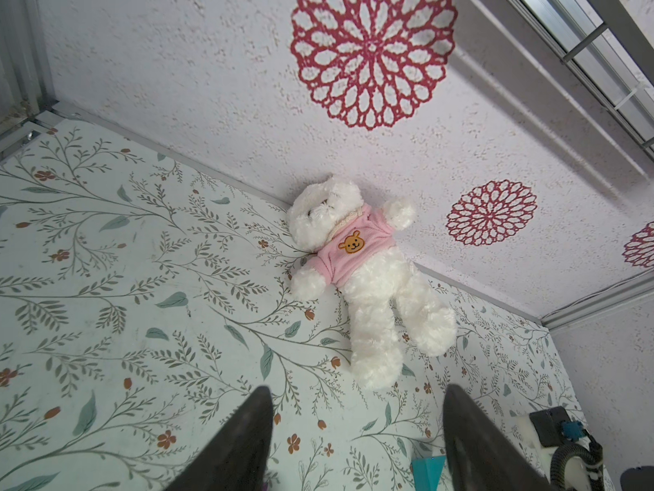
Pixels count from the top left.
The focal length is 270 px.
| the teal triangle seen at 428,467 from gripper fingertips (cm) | 35 |
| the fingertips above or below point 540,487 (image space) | above |
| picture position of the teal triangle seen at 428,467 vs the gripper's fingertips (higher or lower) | lower |
